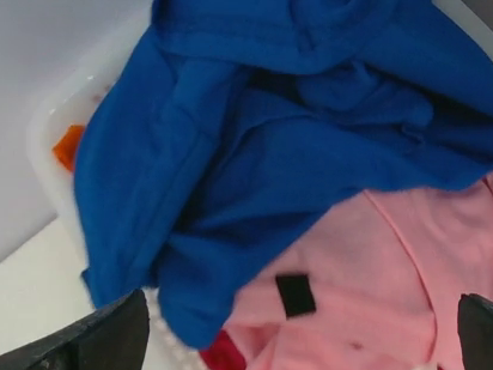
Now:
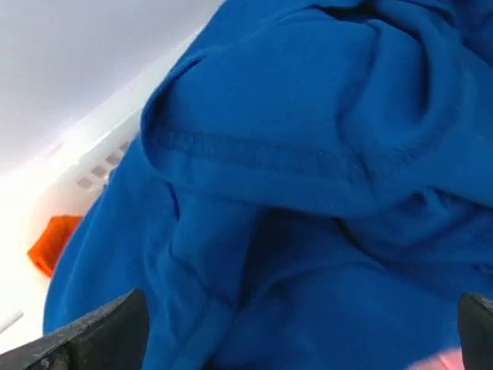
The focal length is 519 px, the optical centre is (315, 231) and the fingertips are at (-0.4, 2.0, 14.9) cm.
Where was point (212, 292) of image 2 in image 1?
[201, 129]
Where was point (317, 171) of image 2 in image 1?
[276, 39]
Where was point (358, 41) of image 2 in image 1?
out of view
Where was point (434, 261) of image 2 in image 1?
[365, 122]
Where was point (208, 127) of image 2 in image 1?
[199, 9]
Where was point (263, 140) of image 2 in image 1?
[238, 15]
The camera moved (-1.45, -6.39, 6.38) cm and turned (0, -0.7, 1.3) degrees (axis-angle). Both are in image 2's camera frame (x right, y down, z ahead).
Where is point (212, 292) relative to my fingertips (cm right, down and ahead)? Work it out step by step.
Match in image 1: (201, 129)
Lens distortion: small
Without the rotation = (201, 129) rotated by (0, 0.7, -1.3) degrees = (205, 132)
Shift in y = 132 - 292 = -160 px
Pixels from centre = 132 - 231 = -99 px
Depth = (focal length * move down - pixels from centre * move ahead) / shift = (519 * (-6.39) - (-99) * 6.38) / (-160) = (-3316.41 - (-631.62)) / (-160) = -2684.79 / (-160) = 16.8 cm
Right of the camera = (x - centre x) * depth / focal length = (212 - 315) * 16.8 / 519 = -3.3 cm
Down from the camera = (y - centre y) * depth / focal length = (292 - 231) * 16.8 / 519 = 2.0 cm
Offset = (right, down, depth) - fingertips = (-3.3, 2.0, 16.8) - (-0.4, 2.0, 14.9) = (-2.9, 0.0, 1.9) cm
Between the fingers? maybe
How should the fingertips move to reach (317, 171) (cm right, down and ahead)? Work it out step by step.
Match in image 1: (276, 39)
Lens distortion: small
Without the rotation = (276, 39) rotated by (0, 0.7, -1.3) degrees = (278, 40)
Shift in y = 40 - 171 = -131 px
Pixels from centre = 40 - 231 = -191 px
Depth = (focal length * move down - pixels from centre * move ahead) / shift = (519 * (-6.39) - (-191) * 6.38) / (-131) = (-3316.41 - (-1218.58)) / (-131) = -2097.83 / (-131) = 16.0 cm
Right of the camera = (x - centre x) * depth / focal length = (317 - 315) * 16.0 / 519 = 0.1 cm
Down from the camera = (y - centre y) * depth / focal length = (171 - 231) * 16.0 / 519 = -1.8 cm
Offset = (right, down, depth) - fingertips = (0.1, -1.8, 16.0) - (-0.4, 2.0, 14.9) = (0.5, -3.8, 1.1) cm
Between the fingers? no
